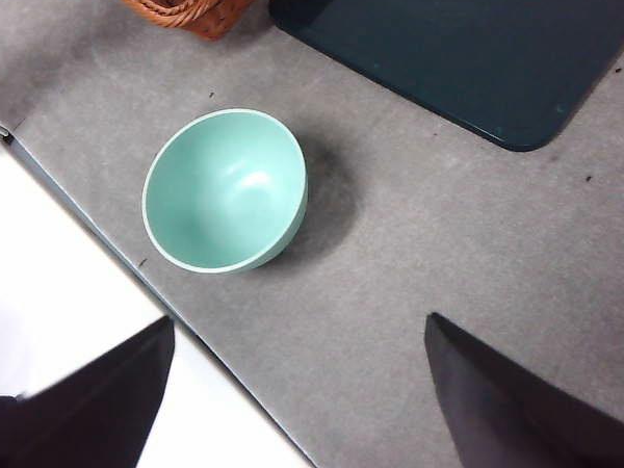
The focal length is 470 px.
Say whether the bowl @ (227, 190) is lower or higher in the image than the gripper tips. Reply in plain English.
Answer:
In the image, the bowl @ (227, 190) appears higher than the gripper tips.
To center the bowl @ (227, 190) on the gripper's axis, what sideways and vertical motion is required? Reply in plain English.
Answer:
Go 5.8 cm left and 4.4 cm down.
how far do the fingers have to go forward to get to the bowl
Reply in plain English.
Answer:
25.4 cm forward.
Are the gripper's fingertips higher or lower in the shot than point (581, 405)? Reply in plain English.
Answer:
In the shot, the gripper's fingertips appear higher than point (581, 405).
